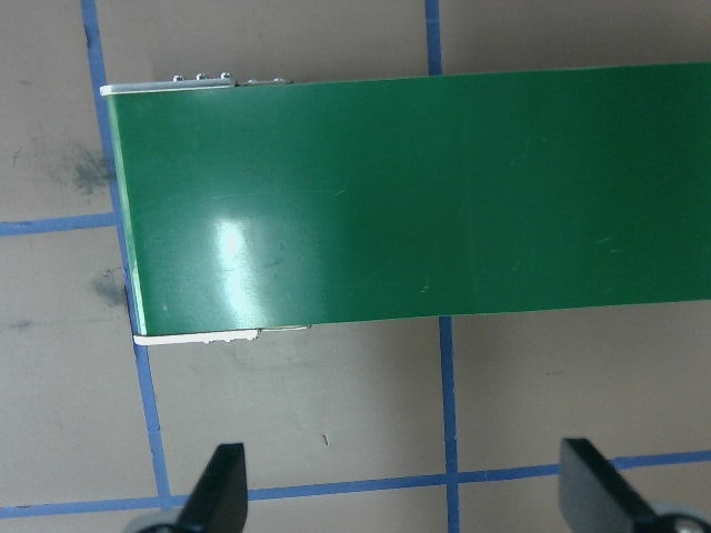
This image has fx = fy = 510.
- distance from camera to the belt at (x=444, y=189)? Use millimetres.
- roughly 320 millimetres
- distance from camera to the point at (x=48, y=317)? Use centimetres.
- roughly 39.8 centimetres
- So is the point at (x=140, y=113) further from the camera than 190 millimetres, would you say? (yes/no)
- yes
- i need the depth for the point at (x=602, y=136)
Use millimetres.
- roughly 317 millimetres
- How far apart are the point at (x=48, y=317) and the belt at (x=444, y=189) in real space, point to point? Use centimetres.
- roughly 31.8 centimetres
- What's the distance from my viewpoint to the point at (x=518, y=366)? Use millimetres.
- roughly 414 millimetres
